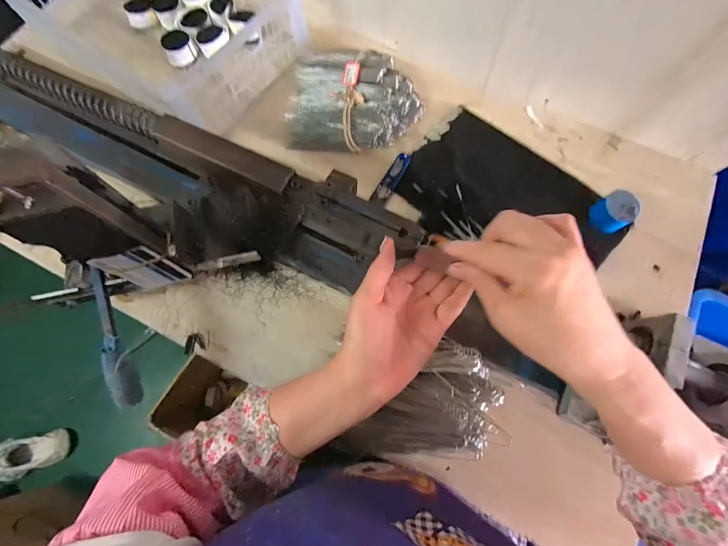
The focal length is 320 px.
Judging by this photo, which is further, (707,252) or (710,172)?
(707,252)

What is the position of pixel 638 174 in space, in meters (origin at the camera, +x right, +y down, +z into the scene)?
(0.436, -0.157, 0.511)

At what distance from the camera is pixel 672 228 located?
48.1 cm

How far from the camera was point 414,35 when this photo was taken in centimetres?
53.9

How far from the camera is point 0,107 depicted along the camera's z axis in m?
0.520

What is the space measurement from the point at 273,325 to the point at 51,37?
62.1cm

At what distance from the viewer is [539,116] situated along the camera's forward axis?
21.28 inches

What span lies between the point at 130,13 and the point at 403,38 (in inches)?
18.23

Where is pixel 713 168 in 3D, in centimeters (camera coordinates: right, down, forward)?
(54.6, -16.3, 50.4)

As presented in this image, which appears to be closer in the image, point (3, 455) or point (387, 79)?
point (387, 79)

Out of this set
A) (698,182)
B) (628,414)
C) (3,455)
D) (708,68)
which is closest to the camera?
(628,414)

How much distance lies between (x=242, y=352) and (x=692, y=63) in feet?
2.259

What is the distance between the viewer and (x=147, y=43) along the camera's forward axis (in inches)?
22.43

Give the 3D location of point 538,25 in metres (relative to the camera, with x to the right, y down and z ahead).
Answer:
(0.246, -0.348, 0.453)

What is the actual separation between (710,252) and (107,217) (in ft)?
5.019

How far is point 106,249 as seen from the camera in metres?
0.288

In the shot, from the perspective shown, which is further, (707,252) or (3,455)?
(707,252)

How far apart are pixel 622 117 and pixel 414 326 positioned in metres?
0.513

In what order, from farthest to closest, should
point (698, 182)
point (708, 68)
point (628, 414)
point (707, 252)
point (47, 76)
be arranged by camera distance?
point (707, 252), point (698, 182), point (708, 68), point (47, 76), point (628, 414)

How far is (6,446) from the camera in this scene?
0.945 meters

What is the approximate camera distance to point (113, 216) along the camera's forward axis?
0.265 metres

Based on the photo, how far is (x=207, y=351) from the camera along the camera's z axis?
1.410ft

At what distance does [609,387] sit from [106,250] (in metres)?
0.400
